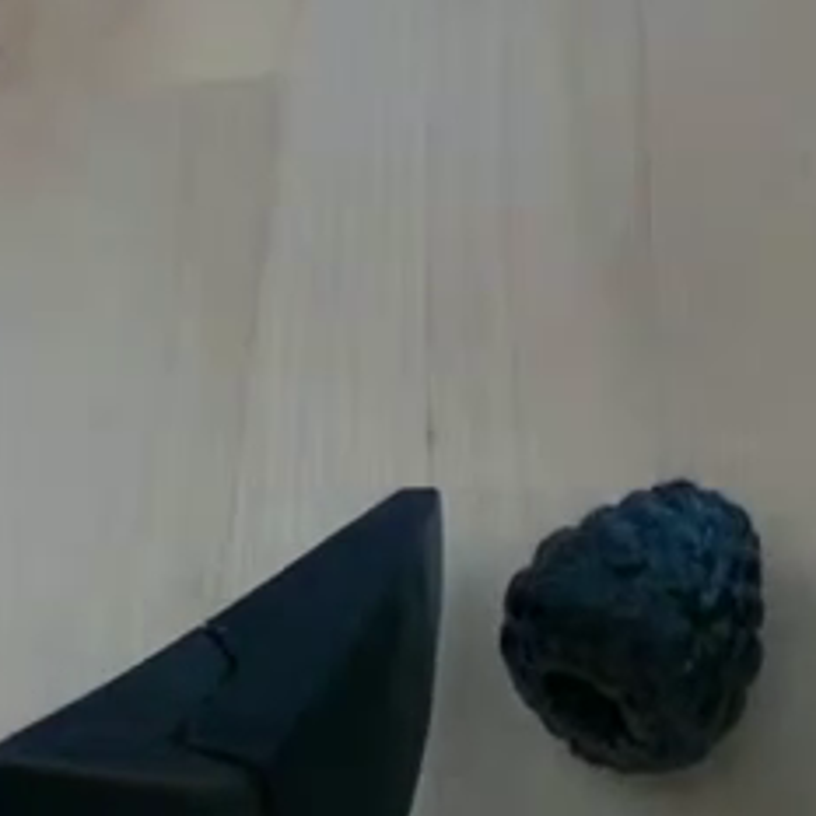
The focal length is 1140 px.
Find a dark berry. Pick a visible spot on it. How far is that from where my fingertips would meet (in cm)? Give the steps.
Where the fingertips would meet: at (651, 542), depth ≈ 11.0 cm
Dark berry: at (635, 621), depth ≈ 9.8 cm
Forward = object depth - fingertip depth = 9.8 - 11.0 = -1.2 cm
Right of the fingertips ≈ -0.2 cm
Down from the fingertips ≈ 0.5 cm
Straight-line distance = √(forward² + right² + down²) = √((-1.2)² + (-0.2)² + 0.5²) = 1.3 cm
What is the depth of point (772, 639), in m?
0.11
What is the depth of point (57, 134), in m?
0.15
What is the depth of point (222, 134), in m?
0.14
